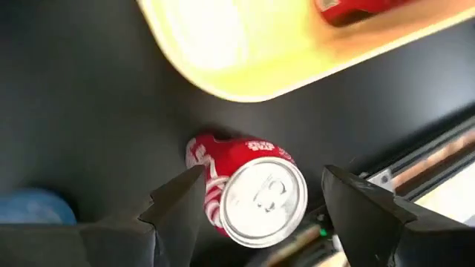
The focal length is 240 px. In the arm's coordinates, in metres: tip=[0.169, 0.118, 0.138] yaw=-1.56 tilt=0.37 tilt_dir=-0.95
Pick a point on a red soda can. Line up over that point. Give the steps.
Red soda can: pixel (260, 194)
Where the gripper would land: (233, 153)
Offset right in the picture ≈ 0.014 m
Offset up in the picture ≈ -0.025 m
Picture right, in the arm's axes = (cos(yaw), sin(yaw)) = (cos(-1.56), sin(-1.56)) = (0.011, -1.000)
Picture up, in the arm's axes = (-sin(yaw), cos(yaw)) = (1.000, 0.011)
Move = offset right · picture right + offset up · picture up = 0.014 · (0.011, -1.000) + (-0.025) · (1.000, 0.011) = (-0.025, -0.014) m
Goal = tip + move = (0.169, 0.118) + (-0.025, -0.014) = (0.144, 0.104) m
Distance to move = √((-0.025)² + (-0.014)²) = 0.029 m
Lined up before moving (within 0.02 m)? 0.029 ≥ 0.02, so no
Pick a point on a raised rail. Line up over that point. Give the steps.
Raised rail: pixel (438, 159)
Where the gripper would land: (233, 153)
Offset right in the picture ≈ 0.345 m
Offset up in the picture ≈ -0.055 m
Picture right, in the arm's axes = (cos(yaw), sin(yaw)) = (cos(-1.56), sin(-1.56)) = (0.011, -1.000)
Picture up, in the arm's axes = (-sin(yaw), cos(yaw)) = (1.000, 0.011)
Move = offset right · picture right + offset up · picture up = 0.345 · (0.011, -1.000) + (-0.055) · (1.000, 0.011) = (-0.051, -0.346) m
Goal = tip + move = (0.169, 0.118) + (-0.051, -0.346) = (0.118, -0.228) m
Distance to move = √((-0.051)² + (-0.346)²) = 0.350 m
Lined up before moving (within 0.02 m)? 0.350 ≥ 0.02, so no
